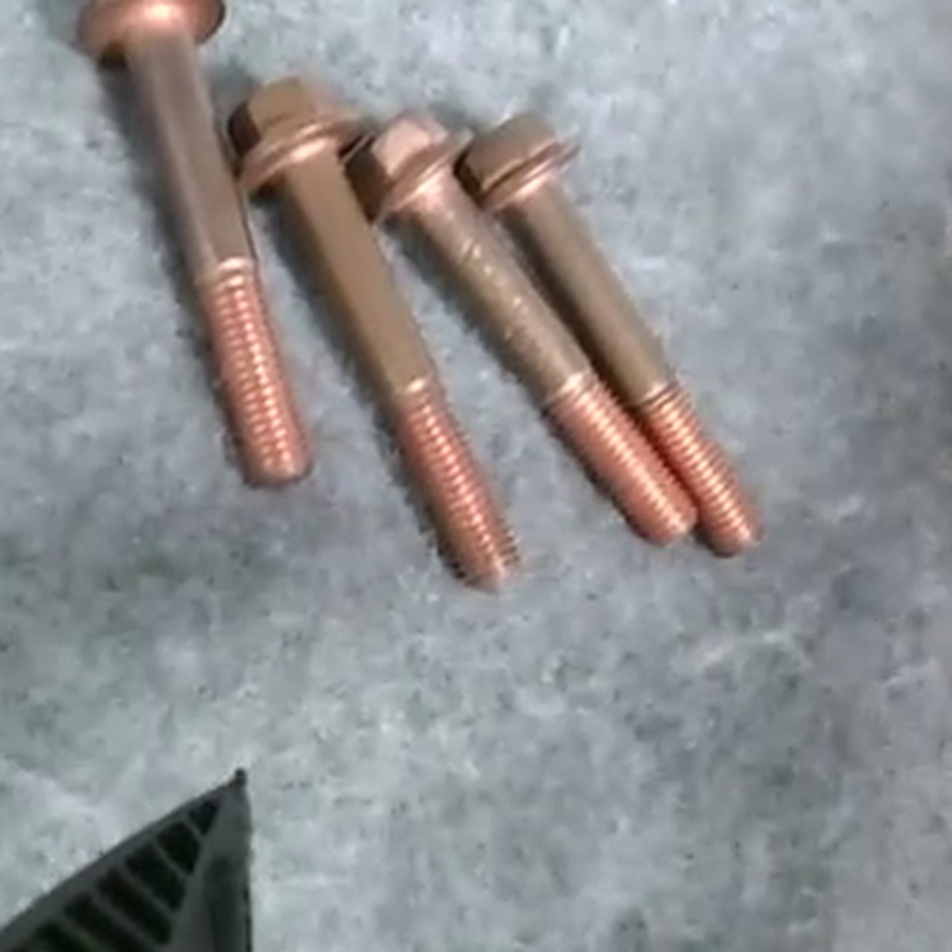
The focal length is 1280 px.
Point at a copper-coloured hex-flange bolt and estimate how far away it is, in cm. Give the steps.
Position in the image: (511, 169)
Edge pixels: (495, 128), (760, 523)
Size in pixels = sqrt((760 - 495)**2 + (523 - 128)**2) = 476 px
Physical size ~ 7.4 cm
Distance = focal length * physical size / size in pixels = 1280 * 7.4 / 476 = 19.9 cm
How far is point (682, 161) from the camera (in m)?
0.227
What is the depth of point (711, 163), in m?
0.229
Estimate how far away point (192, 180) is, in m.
0.177
